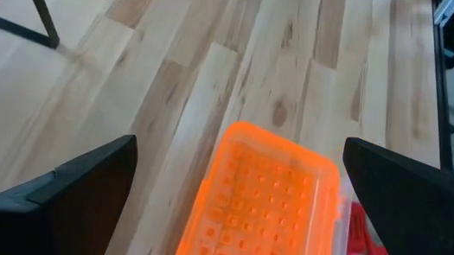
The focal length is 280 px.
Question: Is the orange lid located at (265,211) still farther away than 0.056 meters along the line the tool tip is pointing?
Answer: yes

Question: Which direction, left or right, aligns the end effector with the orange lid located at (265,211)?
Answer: right

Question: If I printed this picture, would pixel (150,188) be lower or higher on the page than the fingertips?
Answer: lower

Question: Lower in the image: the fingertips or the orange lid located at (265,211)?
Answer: the orange lid located at (265,211)

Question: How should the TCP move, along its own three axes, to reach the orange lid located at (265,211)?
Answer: 0.034 meters right, 0.150 meters down, 0.138 meters forward

